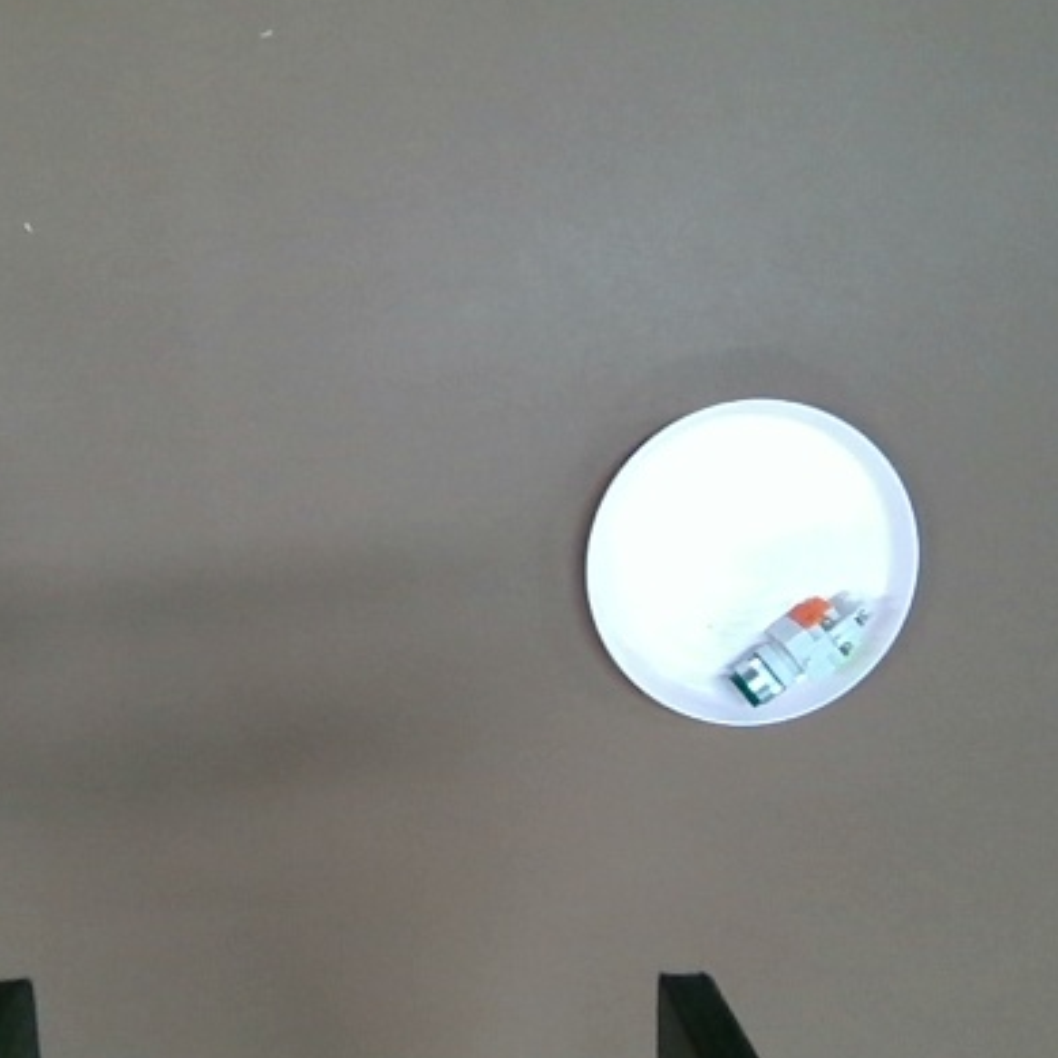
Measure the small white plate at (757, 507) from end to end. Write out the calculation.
Real span ≈ 18.6 cm
Edge pixels: (588, 562), (917, 562)
Apparent span = 917 - 588 = 329 px
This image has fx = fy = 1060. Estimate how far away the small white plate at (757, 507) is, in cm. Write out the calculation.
Distance from the camera = focal length · real span / apparent span = 1060 · 18.6 / 329 = 59.9 cm
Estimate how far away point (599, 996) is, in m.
0.66
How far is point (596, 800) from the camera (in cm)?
63.8
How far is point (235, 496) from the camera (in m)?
0.61
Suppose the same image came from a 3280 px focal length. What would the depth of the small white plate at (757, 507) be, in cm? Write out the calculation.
Distance from the camera = focal length · real span / apparent span = 3280 · 18.6 / 329 = 185.4 cm
